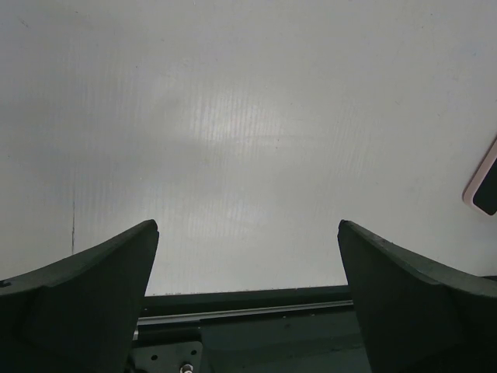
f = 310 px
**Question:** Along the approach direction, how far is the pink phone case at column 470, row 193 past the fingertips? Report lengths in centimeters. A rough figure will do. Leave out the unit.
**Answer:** 17

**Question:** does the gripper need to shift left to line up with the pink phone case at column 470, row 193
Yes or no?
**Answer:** No

